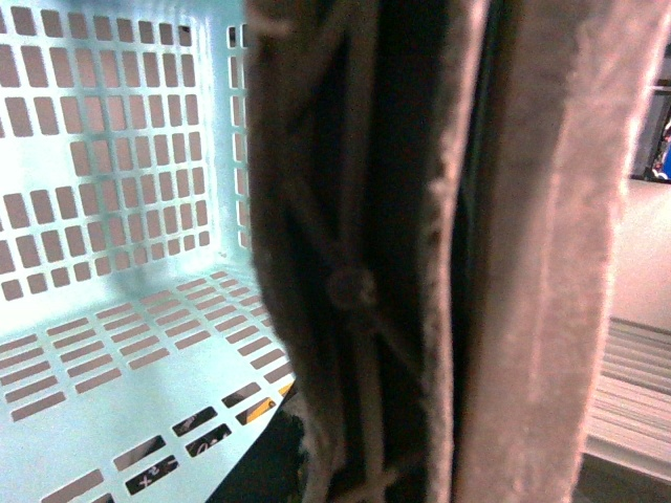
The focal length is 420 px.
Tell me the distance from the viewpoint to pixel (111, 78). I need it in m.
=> 0.263 m.
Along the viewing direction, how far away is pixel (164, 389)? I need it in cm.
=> 24.2 cm.
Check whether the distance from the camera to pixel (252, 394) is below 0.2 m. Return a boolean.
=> False
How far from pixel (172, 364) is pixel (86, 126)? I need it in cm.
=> 15.9 cm.
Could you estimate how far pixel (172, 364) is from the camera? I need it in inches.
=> 10.2 in.
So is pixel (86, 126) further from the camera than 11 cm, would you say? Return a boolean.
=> True
